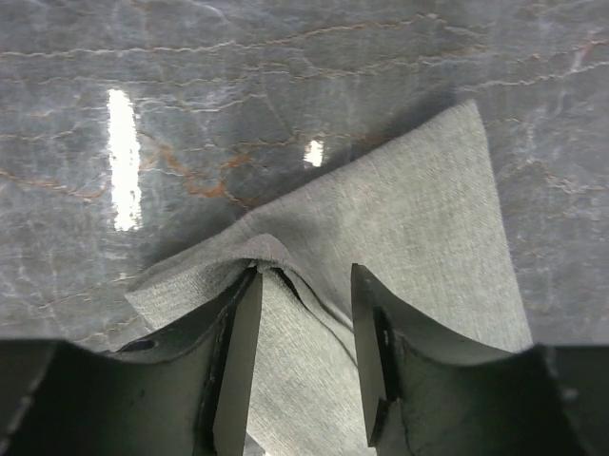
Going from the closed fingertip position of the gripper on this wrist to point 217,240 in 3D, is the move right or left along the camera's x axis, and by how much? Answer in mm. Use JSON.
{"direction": "left", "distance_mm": 38}

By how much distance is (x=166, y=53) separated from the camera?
0.137 metres

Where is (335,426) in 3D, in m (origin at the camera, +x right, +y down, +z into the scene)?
(0.014, 0.109, 0.206)

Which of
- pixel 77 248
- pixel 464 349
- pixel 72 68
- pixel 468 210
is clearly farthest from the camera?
pixel 468 210

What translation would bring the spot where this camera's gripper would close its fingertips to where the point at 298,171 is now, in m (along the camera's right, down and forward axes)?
(-0.003, -0.044, 0.014)

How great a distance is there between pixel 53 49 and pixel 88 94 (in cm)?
1.7

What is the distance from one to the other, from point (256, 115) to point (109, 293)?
0.103 metres

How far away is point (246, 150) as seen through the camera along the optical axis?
156 millimetres

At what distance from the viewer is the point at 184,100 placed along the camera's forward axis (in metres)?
0.144

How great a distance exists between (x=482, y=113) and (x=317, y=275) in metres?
0.107

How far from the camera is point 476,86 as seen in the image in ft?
0.539

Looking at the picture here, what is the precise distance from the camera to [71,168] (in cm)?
14.5

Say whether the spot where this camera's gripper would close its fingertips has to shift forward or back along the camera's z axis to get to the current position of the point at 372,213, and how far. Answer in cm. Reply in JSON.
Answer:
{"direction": "forward", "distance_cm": 2.1}

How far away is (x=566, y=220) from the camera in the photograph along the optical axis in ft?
0.665

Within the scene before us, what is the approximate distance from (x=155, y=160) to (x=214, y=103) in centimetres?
3.3

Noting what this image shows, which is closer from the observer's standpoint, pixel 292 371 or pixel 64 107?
pixel 64 107

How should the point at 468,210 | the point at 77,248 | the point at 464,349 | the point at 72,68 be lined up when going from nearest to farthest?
the point at 464,349, the point at 72,68, the point at 77,248, the point at 468,210

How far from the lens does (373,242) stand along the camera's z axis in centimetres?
17.6

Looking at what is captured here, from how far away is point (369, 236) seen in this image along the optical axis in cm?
17.5

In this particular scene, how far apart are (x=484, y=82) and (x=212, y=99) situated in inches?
4.65

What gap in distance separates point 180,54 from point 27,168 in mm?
74

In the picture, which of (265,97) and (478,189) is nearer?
(265,97)

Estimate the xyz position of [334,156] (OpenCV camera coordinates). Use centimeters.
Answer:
(1.1, -3.2, 16.4)

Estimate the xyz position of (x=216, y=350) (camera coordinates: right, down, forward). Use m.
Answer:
(-0.021, 0.027, 0.082)

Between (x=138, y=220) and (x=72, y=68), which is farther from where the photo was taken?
(x=138, y=220)

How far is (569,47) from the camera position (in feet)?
0.544

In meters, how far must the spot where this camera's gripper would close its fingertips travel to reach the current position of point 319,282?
0.025
